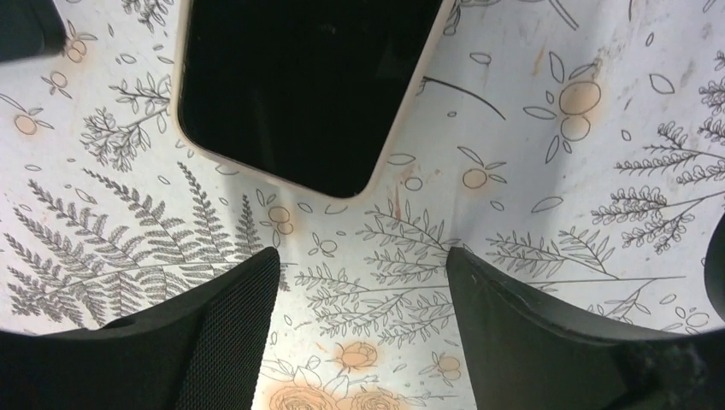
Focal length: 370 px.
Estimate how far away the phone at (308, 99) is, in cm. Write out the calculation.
Actual size ~ 8.2 cm
Edges: (173, 99), (413, 99)
Size in pixels = 413 - 173 = 240 px
Distance from the camera = focal length * actual size / size in pixels = 370 * 8.2 / 240 = 12.6 cm
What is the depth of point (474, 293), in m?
0.115
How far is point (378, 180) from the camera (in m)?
0.138
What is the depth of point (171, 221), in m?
0.159
